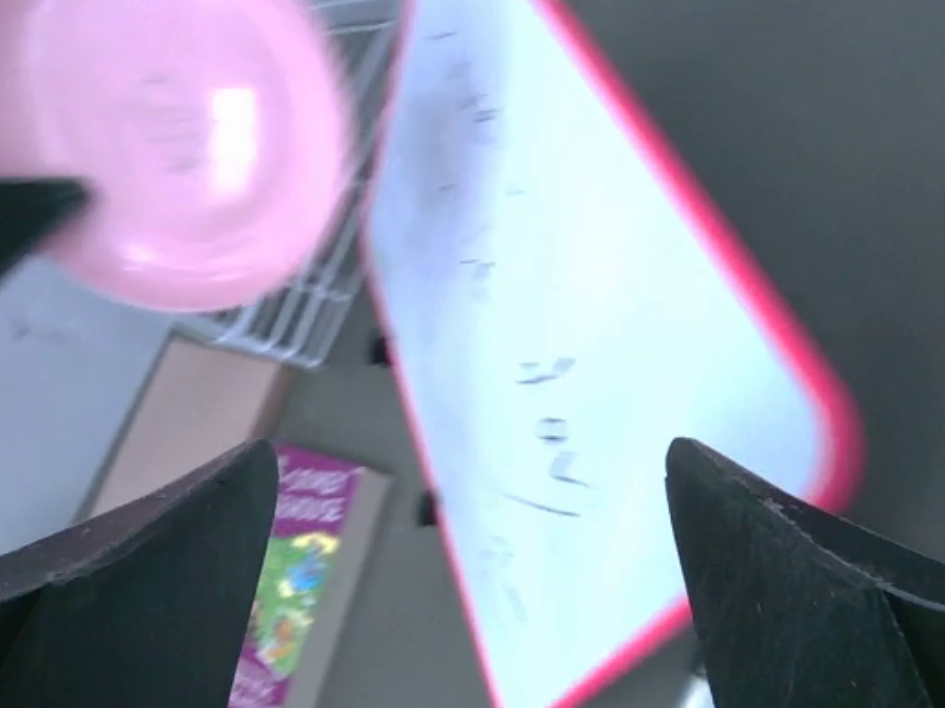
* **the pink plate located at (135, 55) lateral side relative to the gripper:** left
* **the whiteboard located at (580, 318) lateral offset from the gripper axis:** right by 4 cm
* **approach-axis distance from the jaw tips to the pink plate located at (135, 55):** 25 cm
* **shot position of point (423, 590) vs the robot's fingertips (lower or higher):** lower
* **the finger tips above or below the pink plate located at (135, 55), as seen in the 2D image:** below
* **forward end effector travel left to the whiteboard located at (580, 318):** 13 cm
